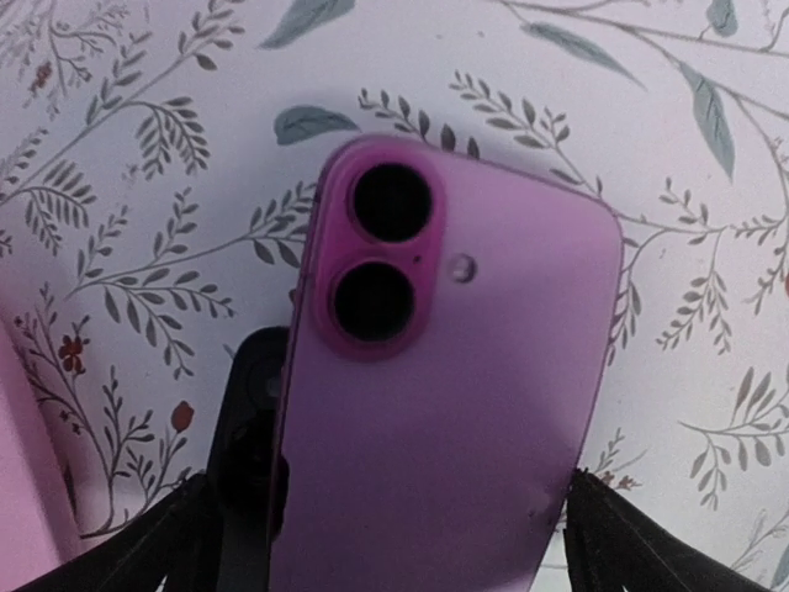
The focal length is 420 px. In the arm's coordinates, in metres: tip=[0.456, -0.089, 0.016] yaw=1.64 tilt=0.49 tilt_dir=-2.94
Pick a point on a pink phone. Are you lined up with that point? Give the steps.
Pink phone: at (456, 295)
Where the gripper would land: (392, 502)
Gap right in the image ~ 0.014 m
Gap up in the image ~ 0.050 m
Image right, in the arm's axes = (cos(yaw), sin(yaw)) = (cos(1.64), sin(1.64)) = (-0.069, 0.998)
Image up, in the arm's axes = (-sin(yaw), cos(yaw)) = (-0.998, -0.069)
Move = gap right * image right + gap up * image up = 0.014 * (-0.069, 0.998) + 0.050 * (-0.998, -0.069) = (-0.051, 0.011) m
Goal = tip + move = (0.456, -0.089) + (-0.051, 0.011) = (0.405, -0.078) m
Length of the move = sqrt((-0.051)**2 + 0.011**2) = 0.052 m
Lined up (within 0.02 m)? 0.052 >= 0.02, so no
